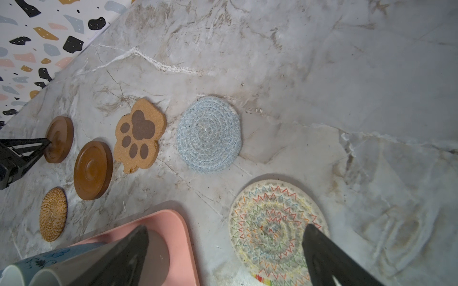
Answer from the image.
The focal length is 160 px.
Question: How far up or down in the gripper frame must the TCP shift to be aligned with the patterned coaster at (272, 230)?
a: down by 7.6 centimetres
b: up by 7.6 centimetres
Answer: a

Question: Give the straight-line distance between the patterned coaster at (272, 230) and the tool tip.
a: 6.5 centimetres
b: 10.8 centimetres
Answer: b

